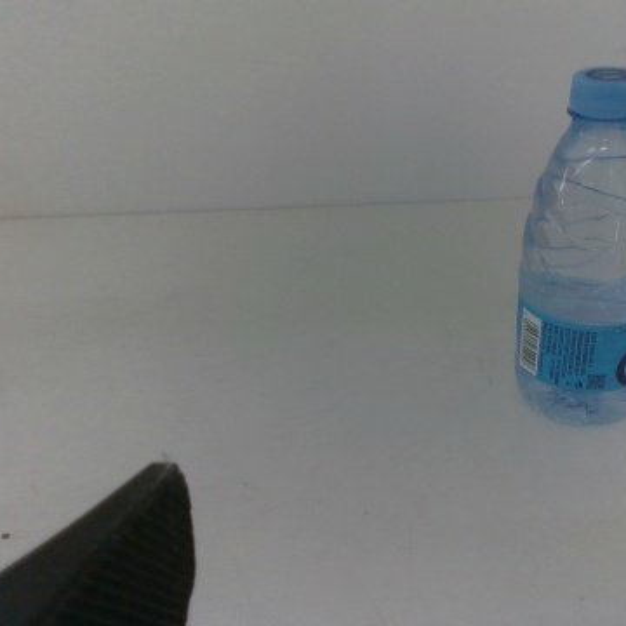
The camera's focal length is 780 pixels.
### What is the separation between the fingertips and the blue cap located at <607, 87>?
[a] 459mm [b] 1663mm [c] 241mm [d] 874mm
c

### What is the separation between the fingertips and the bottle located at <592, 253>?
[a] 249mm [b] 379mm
a

